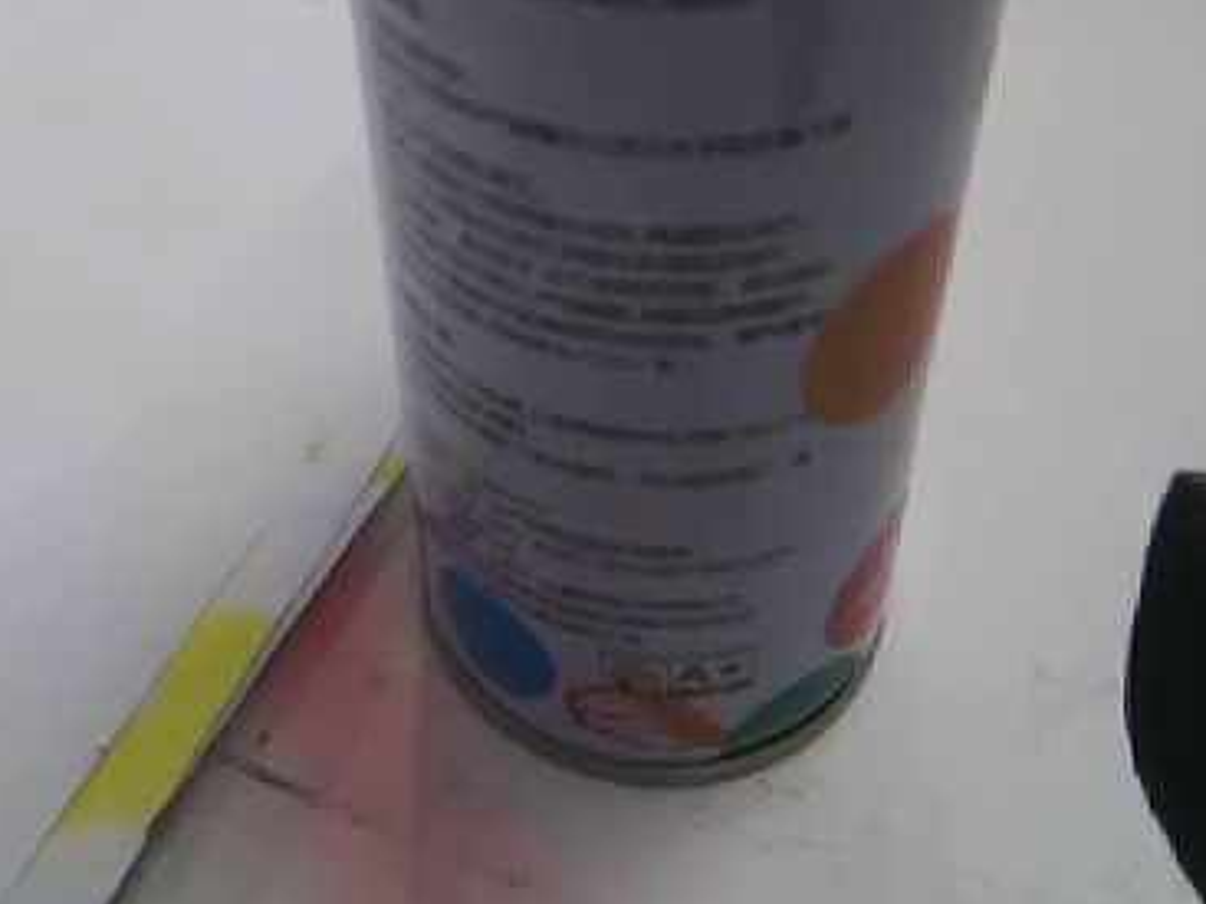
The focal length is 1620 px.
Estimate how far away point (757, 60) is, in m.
0.121
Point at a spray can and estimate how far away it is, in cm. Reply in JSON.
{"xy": [672, 123], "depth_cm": 12.5}
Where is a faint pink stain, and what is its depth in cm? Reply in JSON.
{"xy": [491, 879], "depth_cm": 18.7}
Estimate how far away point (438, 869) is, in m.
0.188
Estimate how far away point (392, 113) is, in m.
0.143
